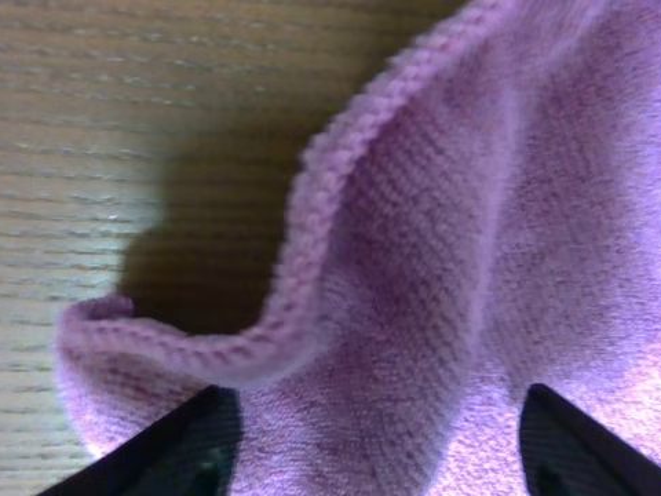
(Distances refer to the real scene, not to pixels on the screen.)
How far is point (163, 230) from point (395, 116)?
4.9 centimetres

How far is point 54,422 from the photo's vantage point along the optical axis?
100 mm

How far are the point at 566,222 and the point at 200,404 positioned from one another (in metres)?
0.078

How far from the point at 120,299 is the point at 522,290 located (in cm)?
8.0

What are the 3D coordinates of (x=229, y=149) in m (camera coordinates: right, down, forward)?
(-0.019, -0.019, 0.087)

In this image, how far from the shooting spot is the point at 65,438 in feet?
0.331

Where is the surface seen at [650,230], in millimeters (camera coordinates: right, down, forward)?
(66, -4, 86)

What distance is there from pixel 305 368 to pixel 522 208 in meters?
0.053

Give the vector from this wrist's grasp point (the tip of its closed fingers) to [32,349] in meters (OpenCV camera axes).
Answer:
(-0.068, -0.013, 0.001)

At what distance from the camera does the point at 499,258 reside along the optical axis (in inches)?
3.42

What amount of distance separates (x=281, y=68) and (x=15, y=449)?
0.097 meters

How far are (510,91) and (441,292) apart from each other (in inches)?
1.53

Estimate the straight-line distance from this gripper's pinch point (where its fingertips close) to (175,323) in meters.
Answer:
0.044

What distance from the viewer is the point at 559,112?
3.18 inches

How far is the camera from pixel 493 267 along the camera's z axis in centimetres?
8.7

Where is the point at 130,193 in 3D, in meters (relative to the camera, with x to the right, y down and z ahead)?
(-0.037, -0.010, 0.088)

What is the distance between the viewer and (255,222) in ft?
0.296

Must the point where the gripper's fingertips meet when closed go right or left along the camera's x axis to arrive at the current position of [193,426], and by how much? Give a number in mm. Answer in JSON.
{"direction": "left", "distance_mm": 31}

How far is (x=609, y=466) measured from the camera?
0.057 meters

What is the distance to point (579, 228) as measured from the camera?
8.5 cm

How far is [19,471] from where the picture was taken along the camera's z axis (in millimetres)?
102
